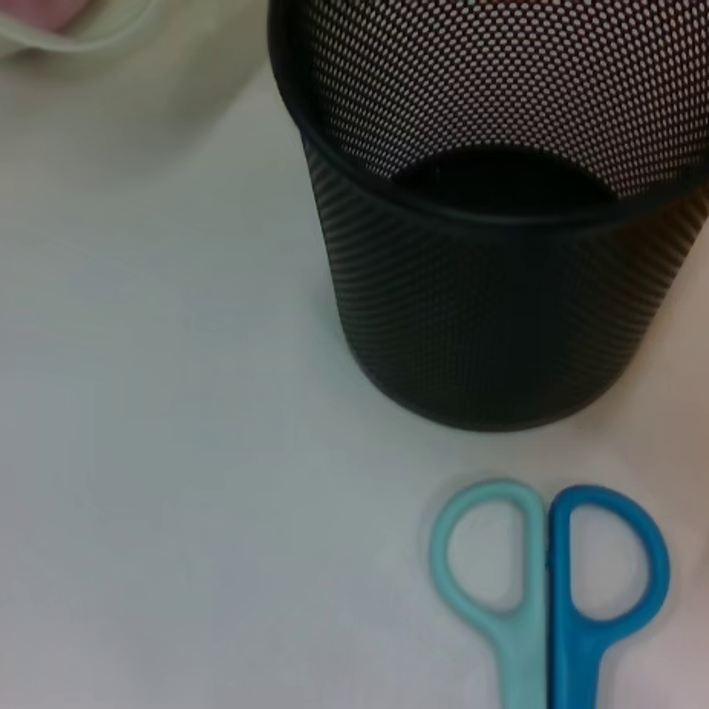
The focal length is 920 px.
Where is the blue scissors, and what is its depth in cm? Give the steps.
Location: (548, 657)
Edges: (450, 607), (660, 607)
Size in the image = 660 − 450 = 210 px
Physical size ≈ 4.6 cm
Distance = focal length × physical size ÷ size in the image = 920 × 4.6 ÷ 210 = 20.2 cm
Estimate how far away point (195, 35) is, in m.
0.285
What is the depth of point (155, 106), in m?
0.276
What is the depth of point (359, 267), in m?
0.178
